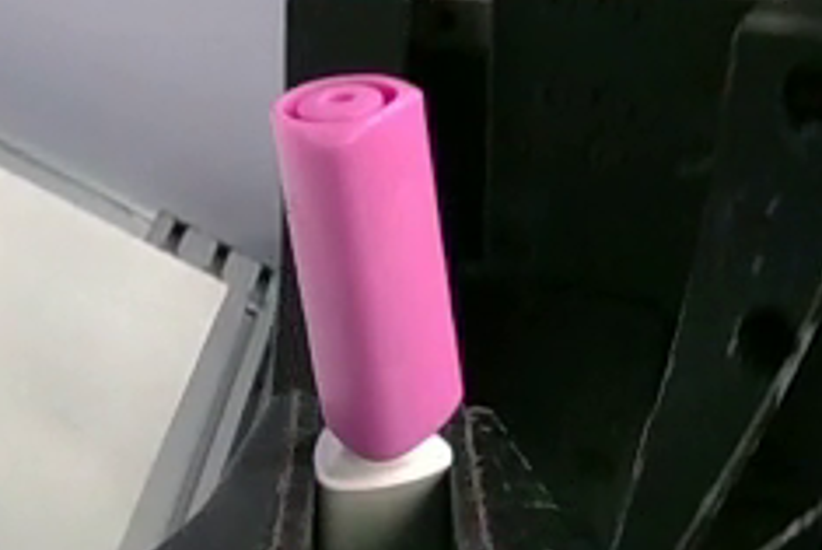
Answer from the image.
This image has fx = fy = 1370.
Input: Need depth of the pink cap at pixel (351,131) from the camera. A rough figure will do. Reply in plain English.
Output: 11 cm or so.
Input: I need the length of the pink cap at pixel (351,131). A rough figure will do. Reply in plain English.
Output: Estimated 3 cm.
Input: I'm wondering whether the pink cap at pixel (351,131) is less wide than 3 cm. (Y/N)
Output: Y
